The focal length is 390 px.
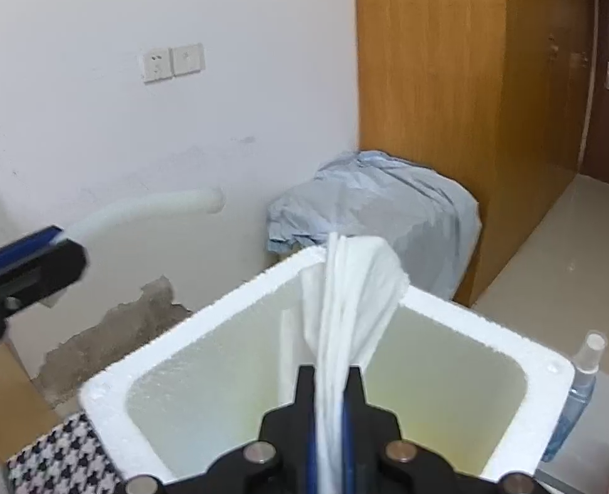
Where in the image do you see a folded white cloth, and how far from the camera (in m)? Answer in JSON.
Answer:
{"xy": [352, 303], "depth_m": 0.131}

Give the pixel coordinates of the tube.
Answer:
(152, 208)

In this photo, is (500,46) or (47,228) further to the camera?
(500,46)

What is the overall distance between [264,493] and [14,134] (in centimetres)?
97.4

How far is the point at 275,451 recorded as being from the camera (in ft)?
0.247

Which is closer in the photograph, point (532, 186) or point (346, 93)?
point (346, 93)

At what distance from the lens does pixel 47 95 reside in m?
0.715

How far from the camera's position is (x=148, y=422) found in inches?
6.43

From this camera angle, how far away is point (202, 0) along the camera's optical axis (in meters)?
0.887

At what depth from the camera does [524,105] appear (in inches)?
47.83

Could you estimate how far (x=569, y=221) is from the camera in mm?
2094

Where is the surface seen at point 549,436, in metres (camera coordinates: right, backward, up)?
(0.097, -0.116, -0.074)

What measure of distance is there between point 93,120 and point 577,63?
2.667 m

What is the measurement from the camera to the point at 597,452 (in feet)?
0.753

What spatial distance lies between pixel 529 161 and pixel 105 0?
1676 millimetres

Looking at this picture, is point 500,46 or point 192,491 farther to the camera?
point 500,46

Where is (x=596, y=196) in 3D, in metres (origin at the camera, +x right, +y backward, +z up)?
(2.332, -2.423, 0.465)

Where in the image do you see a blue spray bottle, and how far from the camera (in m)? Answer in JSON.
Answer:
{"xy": [576, 396], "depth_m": 0.208}

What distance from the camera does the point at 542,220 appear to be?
2.109 meters

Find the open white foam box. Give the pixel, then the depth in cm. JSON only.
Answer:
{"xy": [534, 434], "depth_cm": 11.8}

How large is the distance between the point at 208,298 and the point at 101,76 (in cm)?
79.9
